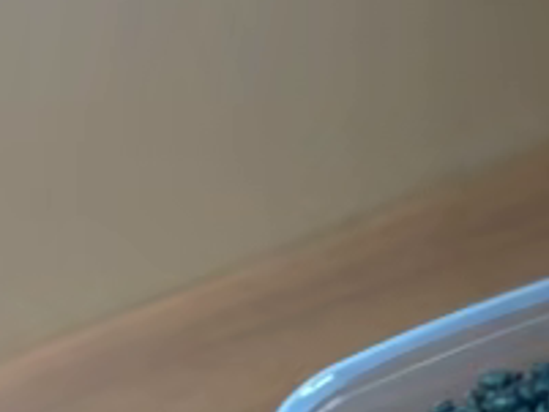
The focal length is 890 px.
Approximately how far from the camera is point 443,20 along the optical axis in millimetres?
591

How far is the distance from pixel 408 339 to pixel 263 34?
0.300 metres

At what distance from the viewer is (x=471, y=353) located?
33.7 centimetres

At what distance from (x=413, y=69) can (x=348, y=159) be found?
0.250 feet

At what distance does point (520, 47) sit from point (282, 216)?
200 mm

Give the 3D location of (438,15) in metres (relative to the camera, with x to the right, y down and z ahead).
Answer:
(0.109, -0.126, 0.589)

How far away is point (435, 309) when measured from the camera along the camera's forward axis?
491 mm

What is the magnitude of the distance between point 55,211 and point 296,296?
182 millimetres

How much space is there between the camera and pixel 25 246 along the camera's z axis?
2.052ft

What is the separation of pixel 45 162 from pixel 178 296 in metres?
0.132

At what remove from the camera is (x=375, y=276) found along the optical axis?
549mm

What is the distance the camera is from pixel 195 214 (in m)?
0.628

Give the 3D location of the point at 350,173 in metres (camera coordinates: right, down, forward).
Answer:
(0.054, -0.022, 0.626)

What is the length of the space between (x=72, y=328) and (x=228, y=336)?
156 millimetres

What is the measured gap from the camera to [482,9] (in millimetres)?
590

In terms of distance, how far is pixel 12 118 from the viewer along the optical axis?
59.1 cm

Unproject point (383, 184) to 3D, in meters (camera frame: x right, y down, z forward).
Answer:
(0.078, -0.015, 0.631)

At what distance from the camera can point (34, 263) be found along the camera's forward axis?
2.069ft
